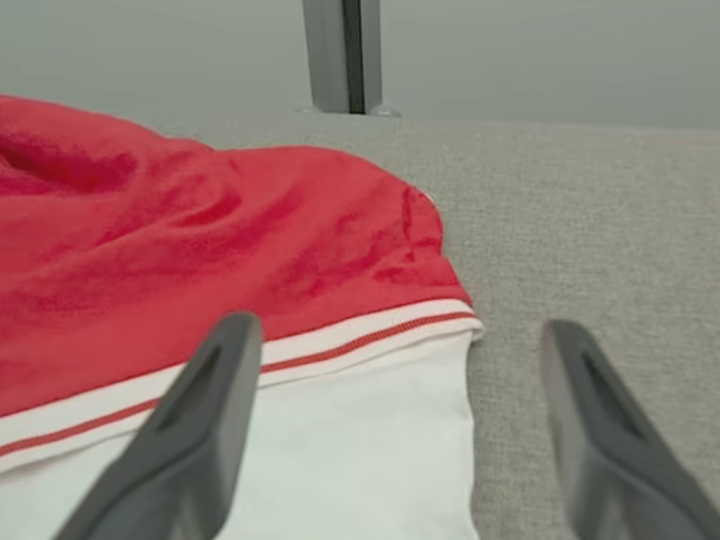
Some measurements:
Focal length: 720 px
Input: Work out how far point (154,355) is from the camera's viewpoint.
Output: Maybe 217 mm.
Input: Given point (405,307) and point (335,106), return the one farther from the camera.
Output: I think point (335,106).
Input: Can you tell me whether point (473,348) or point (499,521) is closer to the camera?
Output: Point (499,521), it seems.
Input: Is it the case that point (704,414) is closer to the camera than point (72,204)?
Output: yes
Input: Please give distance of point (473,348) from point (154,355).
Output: Straight line: 98 mm.
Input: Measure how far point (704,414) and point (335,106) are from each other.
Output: ~582 mm
